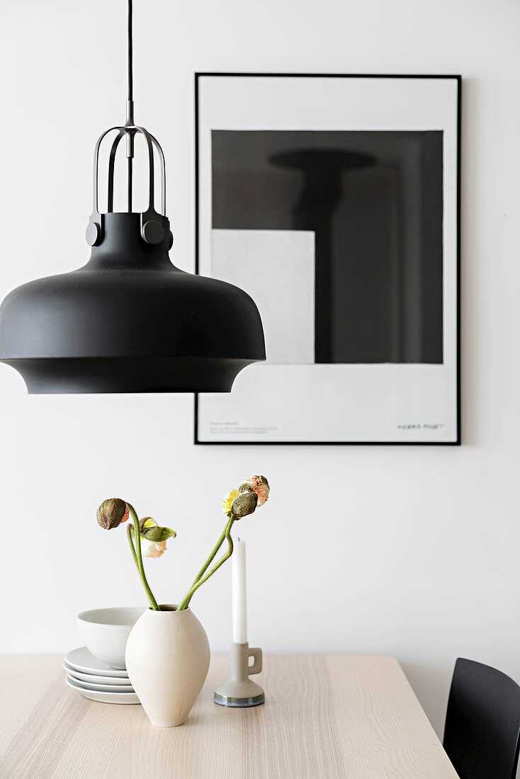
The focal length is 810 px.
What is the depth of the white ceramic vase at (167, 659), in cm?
138.8
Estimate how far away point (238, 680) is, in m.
1.519
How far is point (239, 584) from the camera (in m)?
1.547
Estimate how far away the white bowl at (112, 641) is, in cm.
152.0
